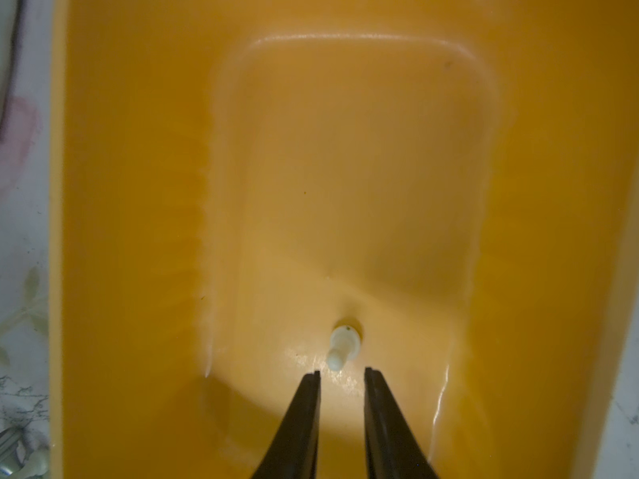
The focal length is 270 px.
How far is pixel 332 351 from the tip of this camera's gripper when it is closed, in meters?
0.035

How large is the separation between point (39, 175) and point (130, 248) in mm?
131

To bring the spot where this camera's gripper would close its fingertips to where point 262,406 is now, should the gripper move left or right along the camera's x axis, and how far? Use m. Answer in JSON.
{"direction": "left", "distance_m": 0.039}

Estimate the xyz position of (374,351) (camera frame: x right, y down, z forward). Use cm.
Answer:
(2.9, 5.3, 13.5)

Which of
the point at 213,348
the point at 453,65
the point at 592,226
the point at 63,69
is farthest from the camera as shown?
the point at 213,348

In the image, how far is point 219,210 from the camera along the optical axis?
0.148 meters

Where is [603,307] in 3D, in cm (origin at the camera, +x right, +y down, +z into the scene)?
(6.6, 1.5, 5.8)

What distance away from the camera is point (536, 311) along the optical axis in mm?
80

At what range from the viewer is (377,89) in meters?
0.121

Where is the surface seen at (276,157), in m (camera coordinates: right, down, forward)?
(-0.021, -0.039, 0.137)

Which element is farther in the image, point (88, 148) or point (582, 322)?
point (88, 148)

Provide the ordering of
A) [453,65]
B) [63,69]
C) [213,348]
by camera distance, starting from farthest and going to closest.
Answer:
[213,348]
[453,65]
[63,69]

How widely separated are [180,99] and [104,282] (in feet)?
0.254

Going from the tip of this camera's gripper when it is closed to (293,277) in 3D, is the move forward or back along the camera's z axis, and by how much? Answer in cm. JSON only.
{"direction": "forward", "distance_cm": 4.6}

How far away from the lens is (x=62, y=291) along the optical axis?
0.314 ft

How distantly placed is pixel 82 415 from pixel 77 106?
103 millimetres

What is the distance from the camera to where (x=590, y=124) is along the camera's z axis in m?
0.066

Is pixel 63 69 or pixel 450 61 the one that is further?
pixel 450 61

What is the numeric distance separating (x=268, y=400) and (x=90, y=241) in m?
0.112

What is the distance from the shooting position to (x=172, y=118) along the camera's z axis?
0.399ft

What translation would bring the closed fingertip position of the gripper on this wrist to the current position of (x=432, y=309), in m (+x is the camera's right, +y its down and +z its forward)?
(0.047, -0.017, 0.030)

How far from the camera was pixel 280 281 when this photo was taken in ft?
0.474

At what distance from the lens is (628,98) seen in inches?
2.20

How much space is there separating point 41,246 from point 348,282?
0.677ft

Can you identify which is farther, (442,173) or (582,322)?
(442,173)

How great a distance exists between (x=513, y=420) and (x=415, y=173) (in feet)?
0.307

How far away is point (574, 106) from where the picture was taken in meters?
0.072
